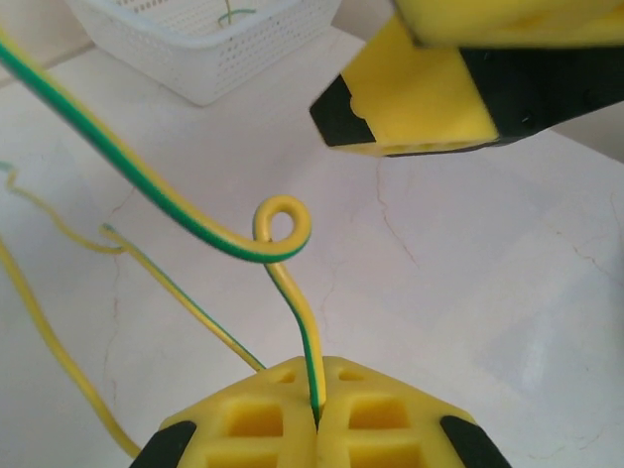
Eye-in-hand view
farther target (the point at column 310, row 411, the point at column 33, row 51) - The point at column 33, row 51
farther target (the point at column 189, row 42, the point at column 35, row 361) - The point at column 189, row 42
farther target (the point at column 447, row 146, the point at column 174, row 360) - The point at column 174, row 360
